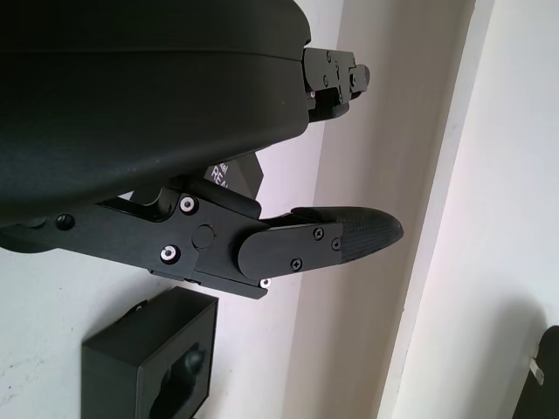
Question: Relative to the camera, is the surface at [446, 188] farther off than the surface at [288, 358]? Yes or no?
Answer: no

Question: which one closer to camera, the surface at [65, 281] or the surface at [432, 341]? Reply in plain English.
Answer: Comparing the surface at [65, 281] and the surface at [432, 341], the smaller distance from the camera belongs to the surface at [65, 281].

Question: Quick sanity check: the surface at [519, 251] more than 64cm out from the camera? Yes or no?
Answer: no

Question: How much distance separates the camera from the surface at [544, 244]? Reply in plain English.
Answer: The z-distance from the camera to the surface at [544, 244] is 49.8cm.

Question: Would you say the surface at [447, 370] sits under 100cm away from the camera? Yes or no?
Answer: yes

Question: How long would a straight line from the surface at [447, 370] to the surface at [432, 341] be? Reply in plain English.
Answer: Going straight from the surface at [447, 370] to the surface at [432, 341] covers 6.1cm.

